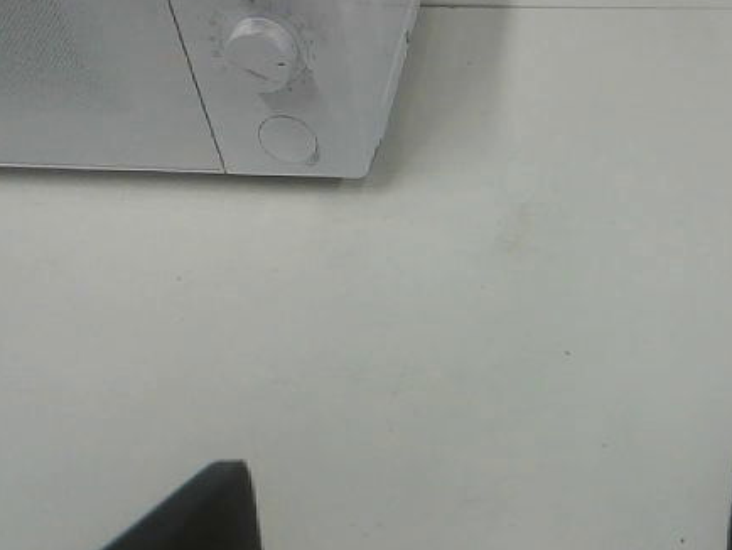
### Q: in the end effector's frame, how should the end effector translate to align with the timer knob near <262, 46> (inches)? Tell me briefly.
4.2 in left and 1.4 in up, roughly.

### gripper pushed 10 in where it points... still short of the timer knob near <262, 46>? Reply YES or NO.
YES

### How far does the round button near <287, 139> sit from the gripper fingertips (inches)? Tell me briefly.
It's 16.5 in.

